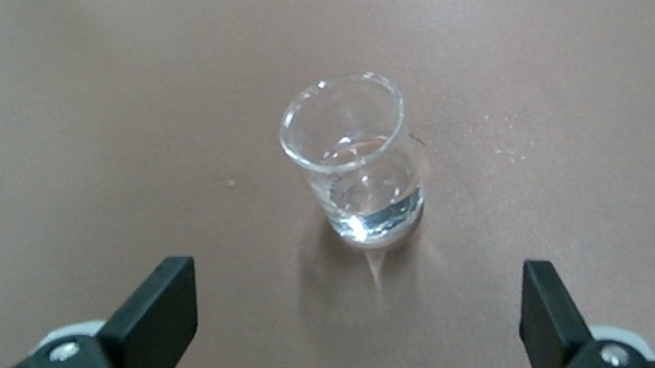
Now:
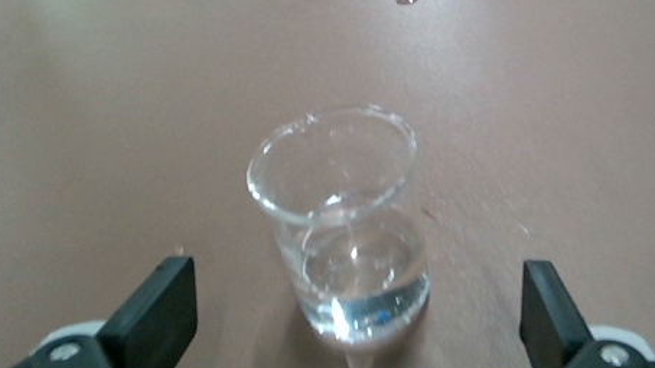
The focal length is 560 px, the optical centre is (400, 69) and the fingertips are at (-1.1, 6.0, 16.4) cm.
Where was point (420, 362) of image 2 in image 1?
[418, 253]
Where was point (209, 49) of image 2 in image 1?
[224, 1]
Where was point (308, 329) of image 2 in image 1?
[335, 235]
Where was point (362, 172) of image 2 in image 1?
[366, 119]
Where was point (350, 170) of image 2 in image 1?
[356, 117]
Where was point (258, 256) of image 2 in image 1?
[292, 182]
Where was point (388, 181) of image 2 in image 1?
[387, 127]
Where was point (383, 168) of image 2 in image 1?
[381, 117]
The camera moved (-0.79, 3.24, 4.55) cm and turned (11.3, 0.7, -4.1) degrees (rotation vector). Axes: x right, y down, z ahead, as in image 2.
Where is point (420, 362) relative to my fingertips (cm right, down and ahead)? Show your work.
Same point in image 1: (418, 253)
Lens distortion: small
Without the rotation = (418, 253) rotated by (-11.3, -0.7, 4.1) degrees = (394, 386)
Shift in x = 394 − 420 = -26 px
Pixels from centre = 394 − 400 = -6 px
Depth = (focal length × move right − pixels from centre × move ahead) / shift = (560 × (-0.79) − (-6) × 4.55) / (-26) = (-442.4 − (-27.3)) / (-26) = -415.1 / (-26) = 16.0 cm
Right of the camera = (x − centre x) × depth / focal length = (420 − 400) × 16.0 / 560 = 0.6 cm
Down from the camera = (y − centre y) × depth / focal length = (362 − 69) × 16.0 / 560 = 8.4 cm
Offset = (right, down, depth) − fingertips = (0.6, 8.4, 16.0) − (-1.1, 6.0, 16.4) = (1.7, 2.4, -0.4) cm
Would the fingertips close on that exact spot? no
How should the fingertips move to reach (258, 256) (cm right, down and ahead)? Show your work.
Same point in image 1: (292, 182)
Lens distortion: small
Without the rotation = (292, 182) rotated by (-11.3, -0.7, 4.1) degrees = (266, 295)
Shift in y = 295 − 256 = 39 px
Pixels from centre = 295 − 69 = 226 px
Depth = (focal length × move down − pixels from centre × move ahead) / shift = (560 × 3.24 − 226 × 4.55) / 39 = (1814.4 − 1028.3) / 39 = 786.1 / 39 = 20.2 cm
Right of the camera = (x − centre x) × depth / focal length = (258 − 400) × 20.2 / 560 = -5.1 cm
Down from the camera = (y − centre y) × depth / focal length = (256 − 69) × 20.2 / 560 = 6.7 cm
Offset = (right, down, depth) − fingertips = (-5.1, 6.7, 20.2) − (-1.1, 6.0, 16.4) = (-4.0, 0.7, 3.8) cm
Would the fingertips close on that exact spot? no
